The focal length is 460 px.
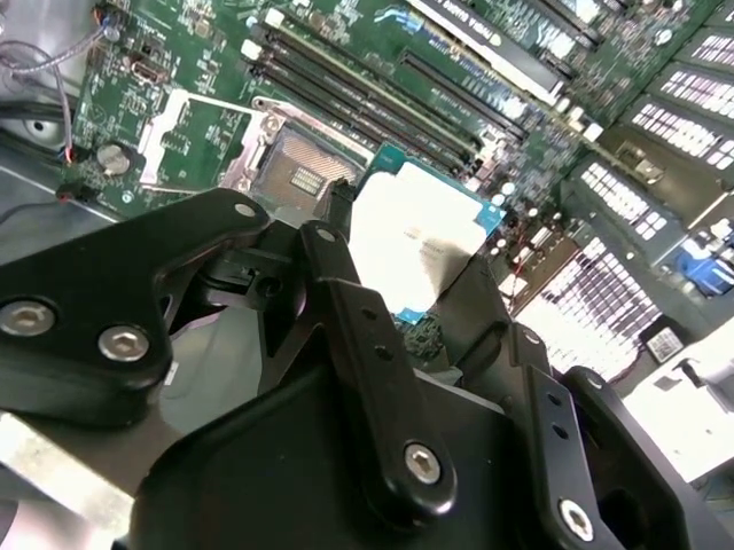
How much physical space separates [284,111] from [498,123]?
5.06 inches

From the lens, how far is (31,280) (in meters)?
0.066

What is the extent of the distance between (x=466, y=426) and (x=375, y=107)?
0.739ft

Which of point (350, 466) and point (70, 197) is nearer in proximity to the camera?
point (350, 466)

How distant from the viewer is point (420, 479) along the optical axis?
0.061m

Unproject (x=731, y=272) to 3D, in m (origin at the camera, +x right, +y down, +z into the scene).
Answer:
(0.150, 0.000, 0.184)

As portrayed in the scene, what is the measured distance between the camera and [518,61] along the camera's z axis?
192 millimetres

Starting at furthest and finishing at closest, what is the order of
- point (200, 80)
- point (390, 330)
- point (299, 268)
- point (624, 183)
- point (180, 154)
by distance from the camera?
point (180, 154)
point (200, 80)
point (624, 183)
point (299, 268)
point (390, 330)

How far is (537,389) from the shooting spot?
9.4 centimetres

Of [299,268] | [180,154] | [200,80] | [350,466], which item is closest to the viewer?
[350,466]

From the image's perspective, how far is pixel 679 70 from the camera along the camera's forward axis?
245 mm

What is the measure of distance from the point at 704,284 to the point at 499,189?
0.134 metres

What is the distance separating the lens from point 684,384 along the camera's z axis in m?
0.186

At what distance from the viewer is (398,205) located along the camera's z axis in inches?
5.57

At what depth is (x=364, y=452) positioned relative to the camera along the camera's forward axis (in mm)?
65

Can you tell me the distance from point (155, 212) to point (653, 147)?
0.801 feet

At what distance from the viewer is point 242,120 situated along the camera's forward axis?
0.905ft

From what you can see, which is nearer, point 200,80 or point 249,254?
point 249,254

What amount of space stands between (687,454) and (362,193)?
53.4 cm

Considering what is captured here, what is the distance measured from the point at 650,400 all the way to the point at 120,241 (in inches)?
8.17

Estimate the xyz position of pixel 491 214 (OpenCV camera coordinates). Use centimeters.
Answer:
(4.2, -1.9, 15.0)

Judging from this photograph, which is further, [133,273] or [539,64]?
[539,64]

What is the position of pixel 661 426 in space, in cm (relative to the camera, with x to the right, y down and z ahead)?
(30.2, 15.8, 46.0)
